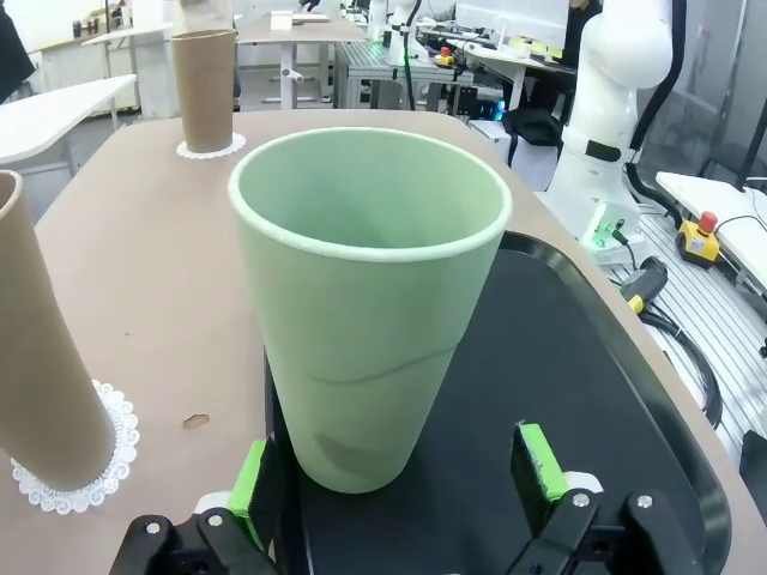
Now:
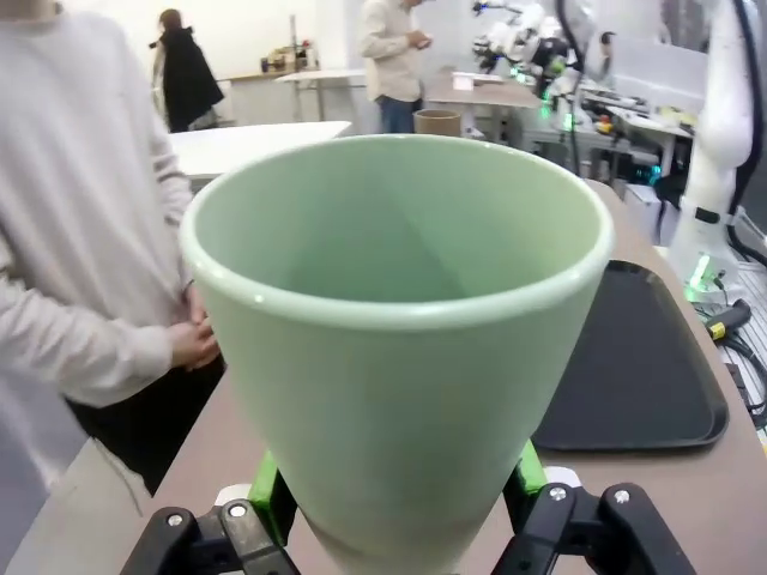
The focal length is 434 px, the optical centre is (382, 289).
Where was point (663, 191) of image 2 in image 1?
[514, 125]
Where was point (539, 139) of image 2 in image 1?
[369, 77]
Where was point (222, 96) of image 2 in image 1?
[33, 69]
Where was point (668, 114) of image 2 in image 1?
[518, 44]
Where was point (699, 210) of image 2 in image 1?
[592, 144]
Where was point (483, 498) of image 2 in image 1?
on the gripper
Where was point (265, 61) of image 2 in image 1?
[77, 25]
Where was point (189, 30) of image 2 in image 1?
out of view
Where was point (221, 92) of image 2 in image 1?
[32, 66]
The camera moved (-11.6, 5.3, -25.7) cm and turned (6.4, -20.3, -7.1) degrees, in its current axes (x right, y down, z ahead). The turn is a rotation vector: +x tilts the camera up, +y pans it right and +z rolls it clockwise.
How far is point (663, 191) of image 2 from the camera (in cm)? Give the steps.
In image 1: (514, 125)
Lens distortion: too large to triangulate
Depth: about 188.0 cm
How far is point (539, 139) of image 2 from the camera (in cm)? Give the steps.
In image 1: (369, 77)
Lens distortion: too large to triangulate
Depth: about 206.1 cm
